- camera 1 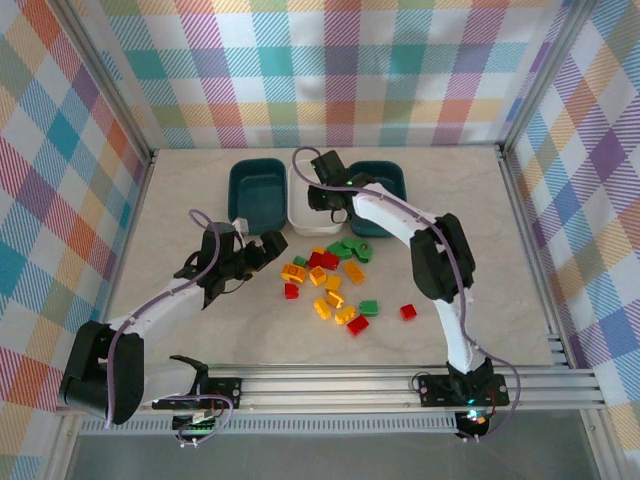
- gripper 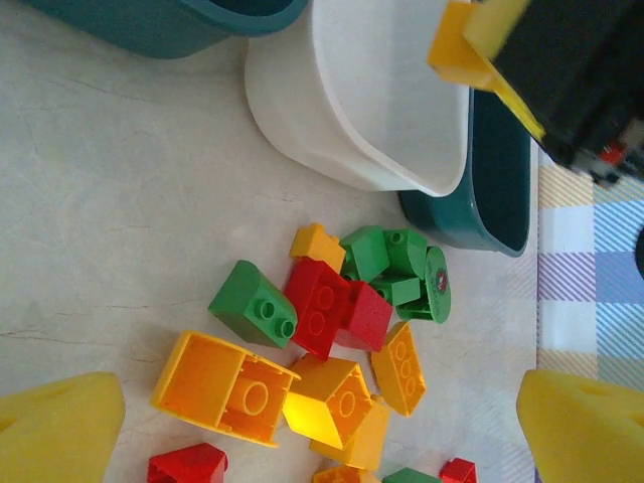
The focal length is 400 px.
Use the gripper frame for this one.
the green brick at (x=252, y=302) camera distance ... 0.18m
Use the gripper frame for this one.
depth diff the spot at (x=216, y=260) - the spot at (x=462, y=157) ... -0.08m
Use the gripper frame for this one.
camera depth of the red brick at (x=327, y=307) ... 0.23m
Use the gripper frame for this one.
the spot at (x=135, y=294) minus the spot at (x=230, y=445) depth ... -0.03m
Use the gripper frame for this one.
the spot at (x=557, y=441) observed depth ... 0.08m
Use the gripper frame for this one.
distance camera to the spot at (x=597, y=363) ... 0.66m
